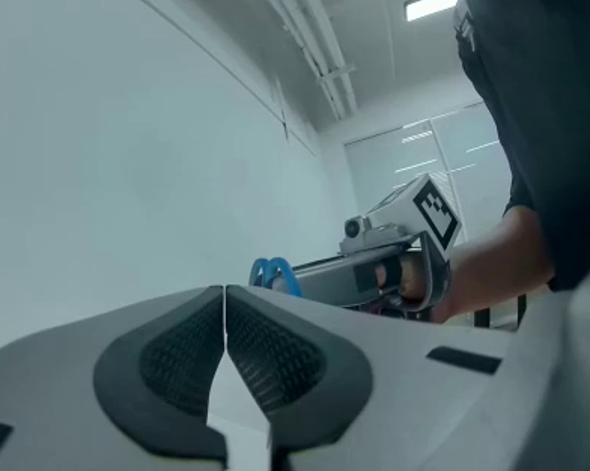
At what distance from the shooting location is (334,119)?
108.08 inches

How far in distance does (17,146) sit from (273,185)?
1.12 meters

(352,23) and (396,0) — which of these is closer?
(396,0)

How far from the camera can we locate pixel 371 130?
103.38 inches

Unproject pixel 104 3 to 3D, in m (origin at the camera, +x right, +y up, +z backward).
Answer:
(-0.511, 0.664, -0.278)

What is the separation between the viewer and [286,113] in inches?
68.02

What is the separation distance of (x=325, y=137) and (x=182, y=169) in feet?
8.26

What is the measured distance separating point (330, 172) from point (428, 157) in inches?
44.80

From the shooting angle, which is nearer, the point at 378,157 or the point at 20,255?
the point at 20,255

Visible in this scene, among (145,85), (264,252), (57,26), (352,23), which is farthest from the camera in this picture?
(352,23)

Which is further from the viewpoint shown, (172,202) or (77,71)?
(172,202)

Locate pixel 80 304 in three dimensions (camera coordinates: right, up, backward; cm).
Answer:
(-39.5, -16.4, -32.1)

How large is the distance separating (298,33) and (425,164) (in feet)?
6.40

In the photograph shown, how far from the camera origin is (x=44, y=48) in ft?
0.59

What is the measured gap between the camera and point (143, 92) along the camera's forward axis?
18.07 inches

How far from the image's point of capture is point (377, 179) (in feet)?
8.73

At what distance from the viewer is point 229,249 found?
80.1 centimetres

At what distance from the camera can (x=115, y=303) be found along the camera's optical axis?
393 mm

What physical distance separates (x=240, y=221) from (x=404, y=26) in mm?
2925

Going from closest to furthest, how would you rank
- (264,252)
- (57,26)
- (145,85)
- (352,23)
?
(57,26) → (145,85) → (264,252) → (352,23)

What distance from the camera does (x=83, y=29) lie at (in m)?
0.25

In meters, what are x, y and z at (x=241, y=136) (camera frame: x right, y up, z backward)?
(-0.236, 0.464, -0.976)

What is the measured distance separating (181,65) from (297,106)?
5.760 ft
